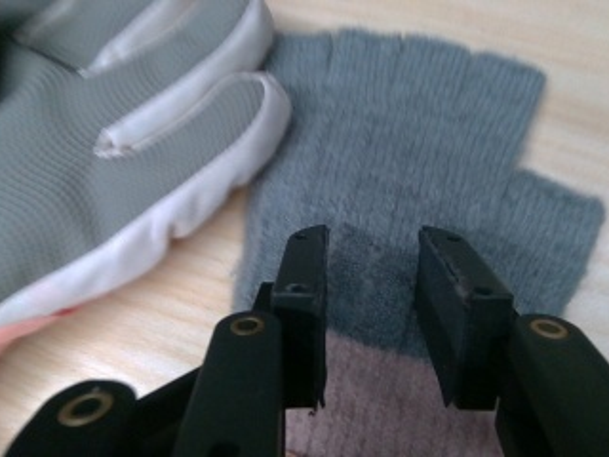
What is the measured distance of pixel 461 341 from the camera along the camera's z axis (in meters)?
0.071

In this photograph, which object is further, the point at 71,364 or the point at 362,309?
the point at 71,364

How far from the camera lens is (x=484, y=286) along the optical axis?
0.235 feet

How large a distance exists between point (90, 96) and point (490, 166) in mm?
124

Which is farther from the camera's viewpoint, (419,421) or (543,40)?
(543,40)

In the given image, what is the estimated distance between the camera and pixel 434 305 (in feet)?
0.284

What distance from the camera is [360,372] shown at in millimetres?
116

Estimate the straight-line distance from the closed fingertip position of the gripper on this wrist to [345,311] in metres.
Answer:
0.018

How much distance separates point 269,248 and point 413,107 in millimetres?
68

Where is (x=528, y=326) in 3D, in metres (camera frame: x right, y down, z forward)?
(0.037, 0.016, 0.066)

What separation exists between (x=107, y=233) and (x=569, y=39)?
0.160 meters

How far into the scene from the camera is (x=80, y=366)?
0.452 feet

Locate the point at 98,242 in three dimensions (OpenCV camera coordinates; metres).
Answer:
(-0.058, 0.004, 0.120)

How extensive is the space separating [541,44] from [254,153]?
105 millimetres

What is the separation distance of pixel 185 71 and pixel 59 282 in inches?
2.78

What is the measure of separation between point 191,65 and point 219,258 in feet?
0.197

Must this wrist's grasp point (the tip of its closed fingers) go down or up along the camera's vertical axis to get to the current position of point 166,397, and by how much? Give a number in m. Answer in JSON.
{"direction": "down", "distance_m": 0.020}

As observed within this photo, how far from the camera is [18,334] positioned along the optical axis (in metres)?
0.125

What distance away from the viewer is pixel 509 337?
68 mm

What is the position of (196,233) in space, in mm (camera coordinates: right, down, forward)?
(-36, 2, 141)

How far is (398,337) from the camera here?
109 mm

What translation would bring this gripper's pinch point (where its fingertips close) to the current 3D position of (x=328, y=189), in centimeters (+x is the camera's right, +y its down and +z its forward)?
(-0.8, -1.9, 2.5)

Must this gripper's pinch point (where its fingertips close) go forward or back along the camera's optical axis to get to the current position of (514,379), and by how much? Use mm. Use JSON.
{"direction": "back", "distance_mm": 46}

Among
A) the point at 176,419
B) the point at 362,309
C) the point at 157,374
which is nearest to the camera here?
the point at 176,419

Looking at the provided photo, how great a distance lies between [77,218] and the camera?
0.391 feet

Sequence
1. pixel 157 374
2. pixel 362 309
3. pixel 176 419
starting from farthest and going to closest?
pixel 157 374, pixel 362 309, pixel 176 419

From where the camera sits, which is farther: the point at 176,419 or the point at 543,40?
the point at 543,40
